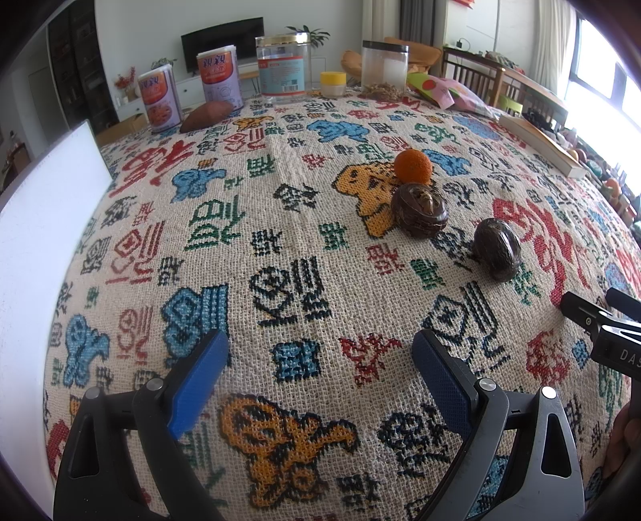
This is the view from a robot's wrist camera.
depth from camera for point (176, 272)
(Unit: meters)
0.141 meters.
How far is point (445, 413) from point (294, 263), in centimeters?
11.0 centimeters.
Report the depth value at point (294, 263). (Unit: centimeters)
14.3 centimeters.
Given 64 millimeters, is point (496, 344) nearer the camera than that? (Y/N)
N.
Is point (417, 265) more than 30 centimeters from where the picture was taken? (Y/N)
N.
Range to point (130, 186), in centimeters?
21.5 centimeters.
